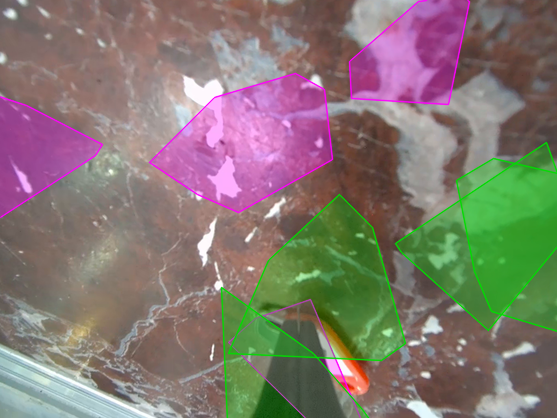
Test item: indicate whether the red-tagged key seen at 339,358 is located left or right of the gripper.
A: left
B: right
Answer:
B
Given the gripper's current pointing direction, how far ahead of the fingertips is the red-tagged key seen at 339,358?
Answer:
5 mm
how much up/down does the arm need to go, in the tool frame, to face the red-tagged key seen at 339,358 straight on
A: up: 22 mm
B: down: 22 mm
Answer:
B
